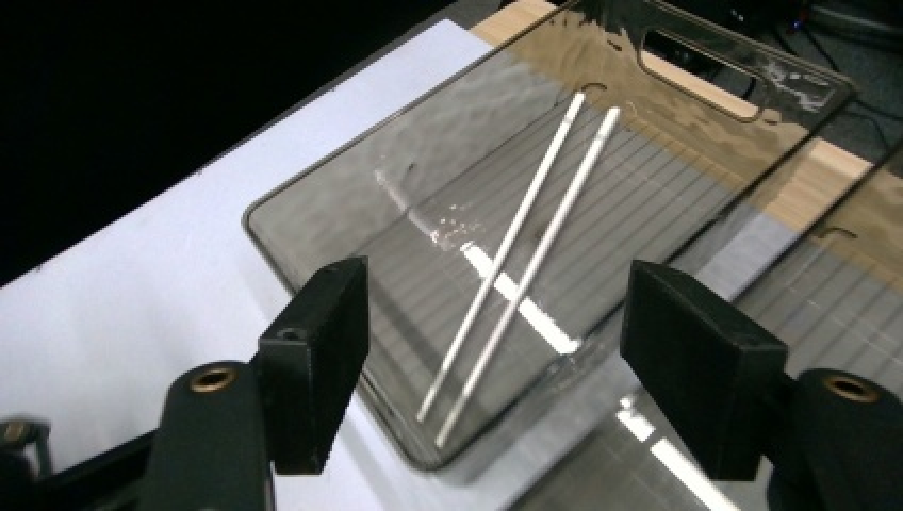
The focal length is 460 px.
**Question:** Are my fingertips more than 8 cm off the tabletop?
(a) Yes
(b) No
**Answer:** (a) Yes

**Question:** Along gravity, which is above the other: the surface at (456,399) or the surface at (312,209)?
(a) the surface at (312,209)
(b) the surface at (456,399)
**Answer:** (a) the surface at (312,209)

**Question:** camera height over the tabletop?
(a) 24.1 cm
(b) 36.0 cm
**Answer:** (a) 24.1 cm

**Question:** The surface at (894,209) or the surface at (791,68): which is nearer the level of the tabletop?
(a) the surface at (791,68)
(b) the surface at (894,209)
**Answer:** (b) the surface at (894,209)

